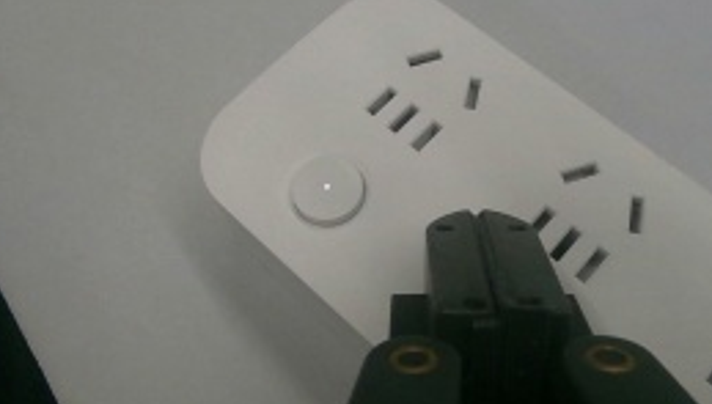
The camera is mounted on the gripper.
What's the camera depth reading for the power strip located at [597, 171] in cm? Round it. Answer in JSON.
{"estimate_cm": 12}
Need depth of the spot at [479, 207] from the camera. In cm, please. Round it. Answer in JSON.
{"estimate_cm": 12}
Please tell me whether the spot at [42, 31] or the spot at [174, 292] is farther from the camera. Answer in JSON.
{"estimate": "spot at [42, 31]"}
Depth to the spot at [50, 138], please. In cm, please. Round it. Answer in JSON.
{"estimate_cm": 17}
The spot at [597, 86] — depth in cm? Round it. Answer in JSON.
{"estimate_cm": 16}
Estimate the distance from the camera to the spot at [710, 100]. In cm, please. Round it. Answer in JSON.
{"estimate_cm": 16}
